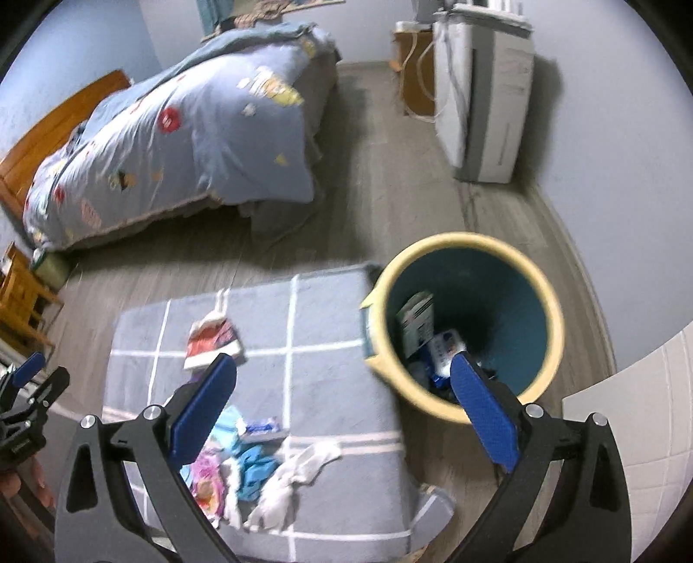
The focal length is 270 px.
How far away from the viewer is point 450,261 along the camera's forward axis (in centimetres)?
38.3

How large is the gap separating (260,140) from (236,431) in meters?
0.545

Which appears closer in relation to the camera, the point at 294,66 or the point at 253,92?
the point at 253,92

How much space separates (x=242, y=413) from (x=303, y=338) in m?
0.133

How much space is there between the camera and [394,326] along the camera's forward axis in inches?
16.83

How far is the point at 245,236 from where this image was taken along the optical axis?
32.35 inches

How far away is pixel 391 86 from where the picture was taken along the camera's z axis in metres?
1.597

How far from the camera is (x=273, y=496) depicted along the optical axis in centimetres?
21.1

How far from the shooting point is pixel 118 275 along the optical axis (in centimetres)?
85.1

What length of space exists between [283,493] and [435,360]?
359mm

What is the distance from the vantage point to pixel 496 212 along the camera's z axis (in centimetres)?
73.5

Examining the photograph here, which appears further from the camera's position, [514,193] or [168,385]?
[514,193]

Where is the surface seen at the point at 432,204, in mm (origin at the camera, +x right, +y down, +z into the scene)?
(281, -250, 785)

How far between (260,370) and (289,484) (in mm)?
157

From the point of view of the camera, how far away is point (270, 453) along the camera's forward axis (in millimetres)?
266

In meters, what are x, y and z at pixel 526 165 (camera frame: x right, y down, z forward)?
(0.664, -0.428, 0.724)

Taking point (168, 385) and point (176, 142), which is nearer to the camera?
point (168, 385)

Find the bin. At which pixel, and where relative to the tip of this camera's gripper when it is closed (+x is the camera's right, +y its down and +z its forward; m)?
(468,321), offset (0.246, 0.038, 0.352)
